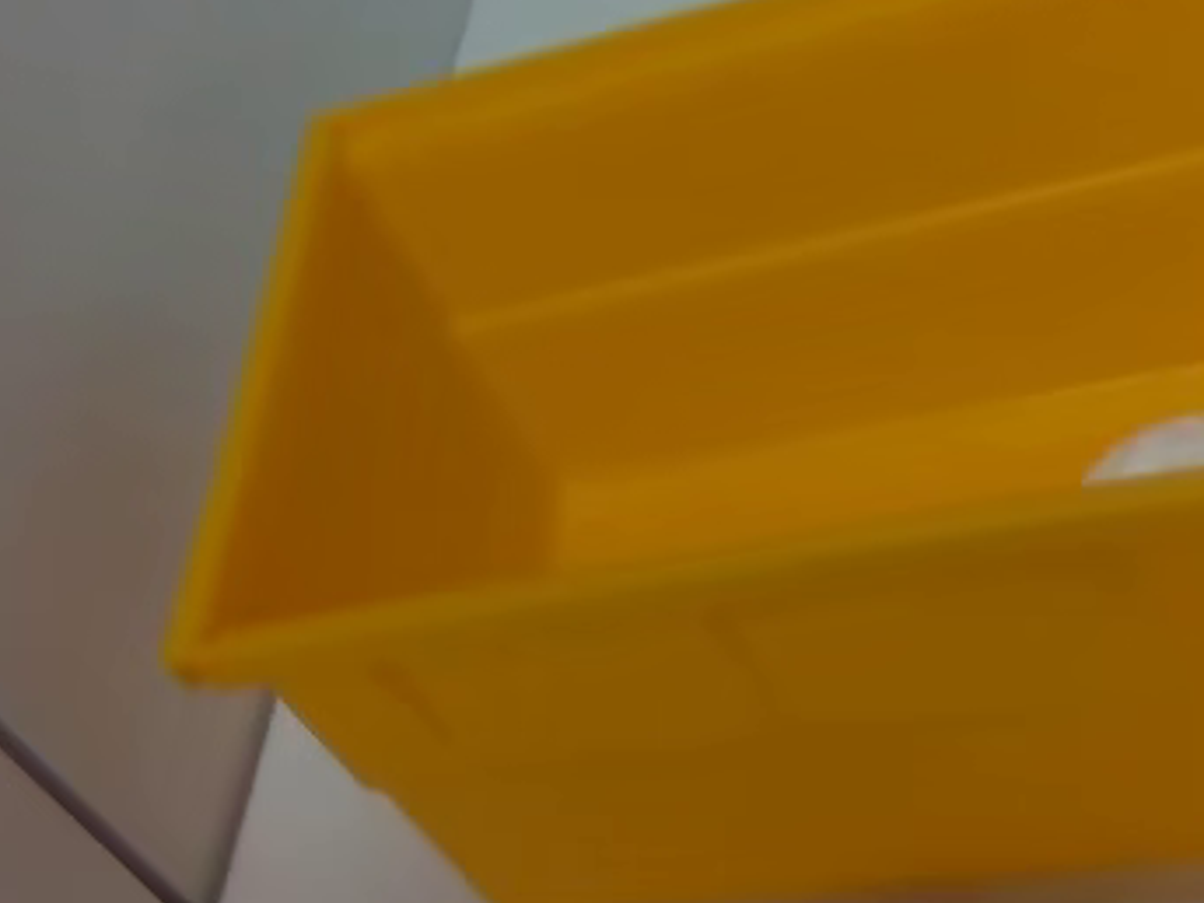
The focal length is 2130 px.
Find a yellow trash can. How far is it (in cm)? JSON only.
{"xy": [656, 523], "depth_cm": 49.4}
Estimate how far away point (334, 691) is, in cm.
36.7
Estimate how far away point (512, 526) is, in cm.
48.4
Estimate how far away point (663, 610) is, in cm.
33.4
